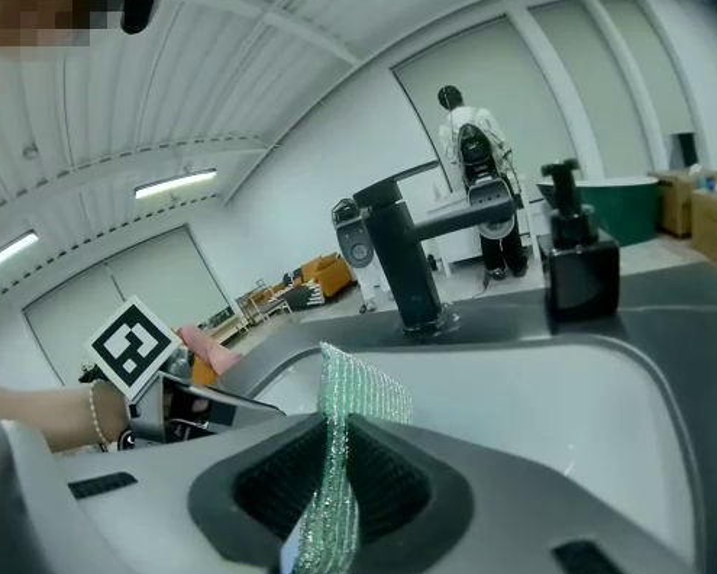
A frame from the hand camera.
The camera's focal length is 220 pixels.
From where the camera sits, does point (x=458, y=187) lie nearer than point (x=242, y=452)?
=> no
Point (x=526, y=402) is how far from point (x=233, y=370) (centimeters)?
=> 49.0 centimeters
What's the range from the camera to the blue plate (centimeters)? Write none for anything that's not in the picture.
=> none
